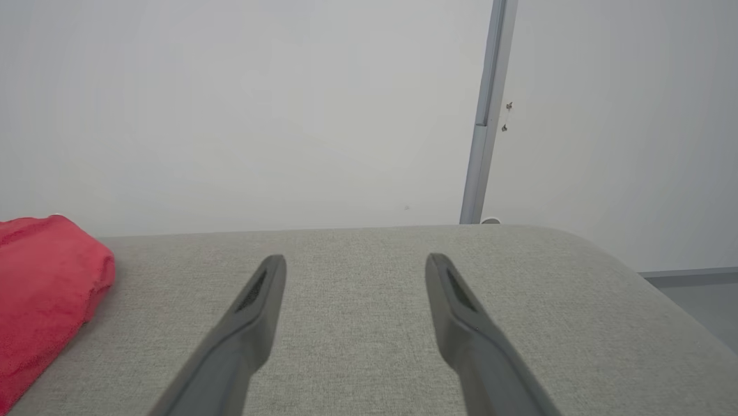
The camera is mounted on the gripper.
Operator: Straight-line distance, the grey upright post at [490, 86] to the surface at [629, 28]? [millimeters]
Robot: 251
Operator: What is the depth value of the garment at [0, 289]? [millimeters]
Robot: 212
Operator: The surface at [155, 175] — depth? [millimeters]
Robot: 547
